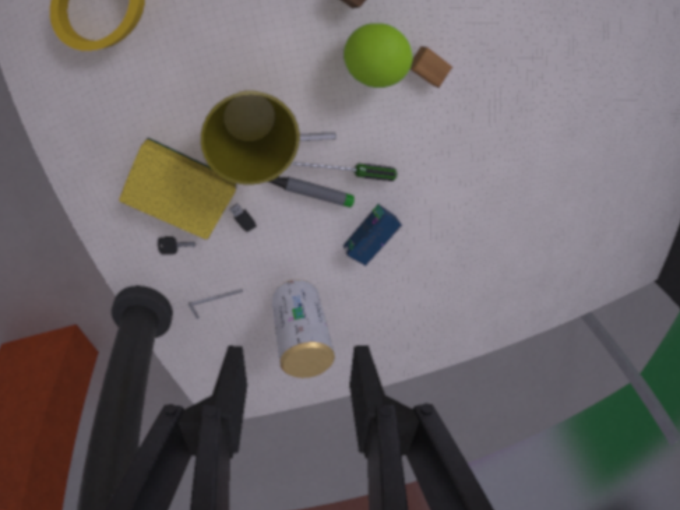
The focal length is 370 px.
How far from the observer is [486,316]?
64.4 centimetres

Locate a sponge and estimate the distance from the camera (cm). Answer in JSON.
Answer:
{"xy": [176, 189], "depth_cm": 35.6}

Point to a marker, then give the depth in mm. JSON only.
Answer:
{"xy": [314, 190], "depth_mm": 410}

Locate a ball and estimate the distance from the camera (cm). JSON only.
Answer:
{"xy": [377, 55], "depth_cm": 29.2}

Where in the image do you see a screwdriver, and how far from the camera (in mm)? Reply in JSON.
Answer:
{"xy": [362, 171], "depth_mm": 407}

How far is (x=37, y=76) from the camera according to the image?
0.858ft

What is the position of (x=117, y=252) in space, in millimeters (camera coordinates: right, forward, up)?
(-280, 407, 6)

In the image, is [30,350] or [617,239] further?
[30,350]

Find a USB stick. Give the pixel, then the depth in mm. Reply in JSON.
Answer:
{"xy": [243, 218], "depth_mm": 418}

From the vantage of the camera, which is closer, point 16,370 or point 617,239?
point 617,239

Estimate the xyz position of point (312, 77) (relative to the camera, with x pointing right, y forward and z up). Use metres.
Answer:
(-0.026, 0.351, 0.184)

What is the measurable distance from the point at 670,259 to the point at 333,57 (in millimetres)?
1001

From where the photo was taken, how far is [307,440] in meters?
2.588

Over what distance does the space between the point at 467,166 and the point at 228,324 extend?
15.79 inches

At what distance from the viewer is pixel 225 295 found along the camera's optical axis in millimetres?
478

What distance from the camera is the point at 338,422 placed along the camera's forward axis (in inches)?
98.54

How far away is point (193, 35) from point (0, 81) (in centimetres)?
127.7

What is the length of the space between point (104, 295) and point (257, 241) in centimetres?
142.8

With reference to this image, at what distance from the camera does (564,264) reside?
2.032 feet

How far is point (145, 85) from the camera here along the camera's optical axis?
0.310 m

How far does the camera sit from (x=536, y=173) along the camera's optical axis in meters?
0.484

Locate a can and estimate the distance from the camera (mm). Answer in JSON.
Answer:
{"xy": [302, 330], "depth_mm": 415}
